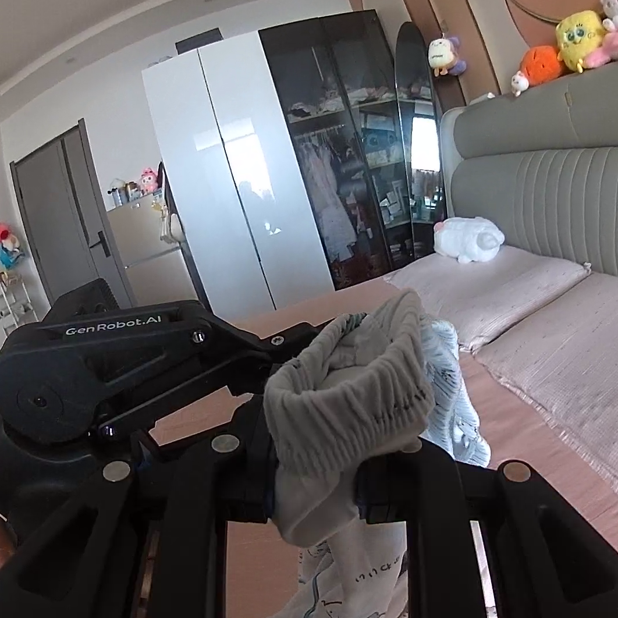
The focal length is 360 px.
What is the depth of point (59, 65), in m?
1.742
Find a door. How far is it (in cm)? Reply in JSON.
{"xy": [58, 220], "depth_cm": 224.2}
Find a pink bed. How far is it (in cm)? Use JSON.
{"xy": [524, 423], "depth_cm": 49.9}
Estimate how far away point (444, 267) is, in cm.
115.0
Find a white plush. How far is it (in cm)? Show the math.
Pixel: (468, 240)
Endpoints: (469, 217), (469, 262)
Span in the image = 262 − 217 = 45 px
Real span ≈ 14.4 cm
Depth = focal length × real span / span in the image = 360 × 14.4 / 45 = 115.2 cm
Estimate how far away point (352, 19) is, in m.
1.721
